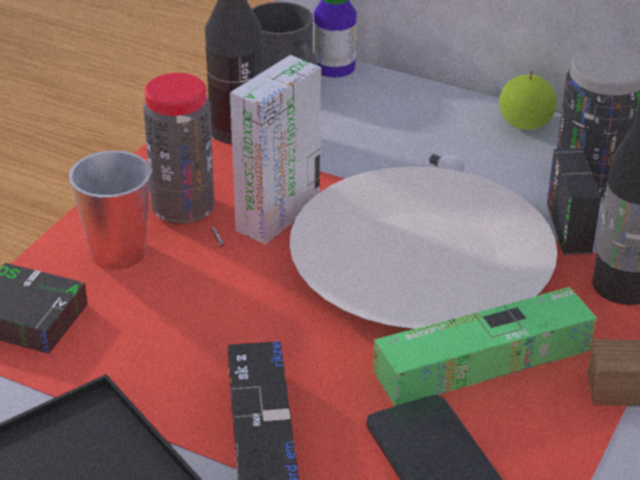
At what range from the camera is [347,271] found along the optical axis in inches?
52.00

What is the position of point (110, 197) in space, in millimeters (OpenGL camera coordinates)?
(-191, 39, -1264)

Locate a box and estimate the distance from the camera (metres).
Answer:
[276,147], 1.310 metres

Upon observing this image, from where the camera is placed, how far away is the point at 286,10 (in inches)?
62.75

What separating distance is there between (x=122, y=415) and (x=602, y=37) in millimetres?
678

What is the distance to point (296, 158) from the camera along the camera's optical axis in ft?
4.416

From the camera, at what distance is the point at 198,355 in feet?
4.043

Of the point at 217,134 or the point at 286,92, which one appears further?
the point at 217,134

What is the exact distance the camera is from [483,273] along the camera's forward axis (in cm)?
132.1

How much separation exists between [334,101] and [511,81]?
0.204m

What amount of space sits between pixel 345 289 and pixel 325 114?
32.5cm

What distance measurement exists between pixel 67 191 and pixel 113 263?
144.0 centimetres

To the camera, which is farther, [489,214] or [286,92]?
[489,214]

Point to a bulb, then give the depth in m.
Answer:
(447, 162), 1.442 m

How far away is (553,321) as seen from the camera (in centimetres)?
121.1

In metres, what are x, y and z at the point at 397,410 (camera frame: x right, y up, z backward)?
(0.065, -0.144, -1.167)

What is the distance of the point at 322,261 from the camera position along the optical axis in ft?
4.333

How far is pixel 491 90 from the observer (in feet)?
5.229
